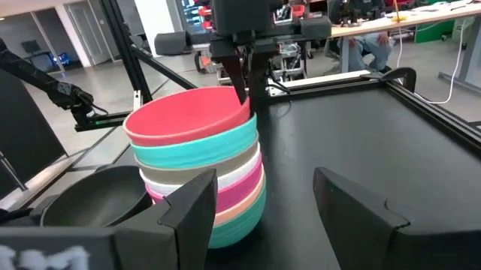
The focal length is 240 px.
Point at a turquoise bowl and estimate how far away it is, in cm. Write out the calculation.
Location: (197, 153)
Endpoints: (141, 161), (255, 134)
Size in pixels = √((255 − 141)² + (161 − 134)²) = 117 px
True size ≈ 12.0 cm
Depth = focal length × true size ÷ size in pixels = 240 × 12.0 ÷ 117 = 24.6 cm
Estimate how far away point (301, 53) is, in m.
2.284
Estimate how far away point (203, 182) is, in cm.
8.6
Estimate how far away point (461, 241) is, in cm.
4.1
